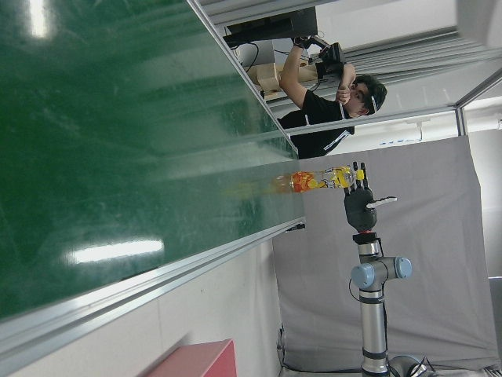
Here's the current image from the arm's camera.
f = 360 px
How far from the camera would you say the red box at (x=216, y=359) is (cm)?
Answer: roughly 60.2 cm
